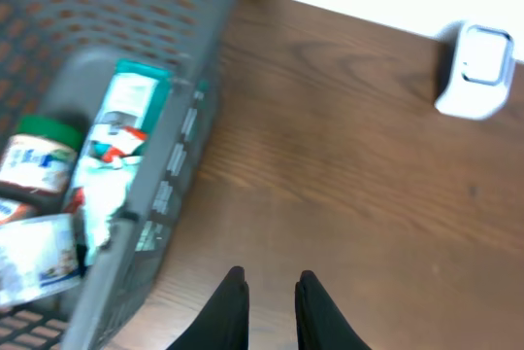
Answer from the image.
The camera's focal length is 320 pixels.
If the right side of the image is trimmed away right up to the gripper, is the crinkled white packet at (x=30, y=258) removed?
no

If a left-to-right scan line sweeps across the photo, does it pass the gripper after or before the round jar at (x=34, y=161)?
after

